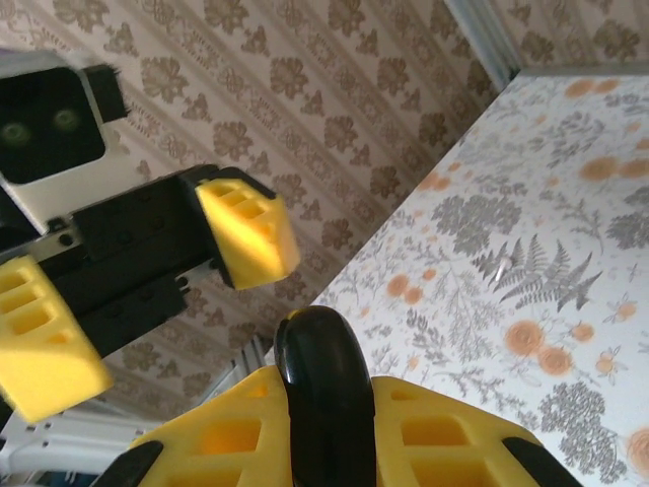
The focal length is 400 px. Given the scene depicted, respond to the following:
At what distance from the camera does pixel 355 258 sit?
74.0 centimetres

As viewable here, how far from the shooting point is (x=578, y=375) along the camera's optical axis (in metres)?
0.373

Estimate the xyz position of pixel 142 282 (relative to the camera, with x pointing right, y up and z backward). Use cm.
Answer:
(-8.5, -1.8, -18.2)

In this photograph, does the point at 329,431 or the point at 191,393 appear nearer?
the point at 329,431

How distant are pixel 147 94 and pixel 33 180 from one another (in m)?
0.512

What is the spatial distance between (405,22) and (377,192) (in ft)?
1.010

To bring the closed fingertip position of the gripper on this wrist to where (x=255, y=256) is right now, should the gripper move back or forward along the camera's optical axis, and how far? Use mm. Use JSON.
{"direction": "forward", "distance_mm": 72}

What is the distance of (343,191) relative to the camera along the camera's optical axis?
0.774 metres

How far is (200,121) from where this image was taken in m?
0.643

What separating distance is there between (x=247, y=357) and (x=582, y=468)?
595 mm

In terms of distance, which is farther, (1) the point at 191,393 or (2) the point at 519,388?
(1) the point at 191,393

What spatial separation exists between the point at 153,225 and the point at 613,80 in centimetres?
65.6

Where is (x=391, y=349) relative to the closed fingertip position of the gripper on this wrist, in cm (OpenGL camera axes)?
(8.8, -11.2, -45.7)

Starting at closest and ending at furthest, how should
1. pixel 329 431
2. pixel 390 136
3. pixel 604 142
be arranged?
pixel 329 431 → pixel 604 142 → pixel 390 136

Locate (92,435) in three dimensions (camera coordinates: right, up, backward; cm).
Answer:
(-25.1, -20.6, -41.9)

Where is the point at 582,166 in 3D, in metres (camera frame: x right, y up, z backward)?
(0.331, 0.099, -0.508)

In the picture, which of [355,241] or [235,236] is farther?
[355,241]

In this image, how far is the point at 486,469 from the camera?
0.055m

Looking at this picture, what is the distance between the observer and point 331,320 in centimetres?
9.0

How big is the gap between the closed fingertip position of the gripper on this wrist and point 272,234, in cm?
8.0

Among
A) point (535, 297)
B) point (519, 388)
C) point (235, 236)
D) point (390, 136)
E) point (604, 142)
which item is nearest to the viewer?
point (235, 236)

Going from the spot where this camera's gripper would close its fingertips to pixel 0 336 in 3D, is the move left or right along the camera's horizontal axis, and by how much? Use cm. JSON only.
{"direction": "left", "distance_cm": 9.9}

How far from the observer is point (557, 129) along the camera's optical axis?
578mm

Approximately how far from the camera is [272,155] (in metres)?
0.703

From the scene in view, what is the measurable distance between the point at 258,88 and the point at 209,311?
422 mm

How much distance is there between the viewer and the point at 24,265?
0.141 metres

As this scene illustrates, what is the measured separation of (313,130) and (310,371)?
67.1cm
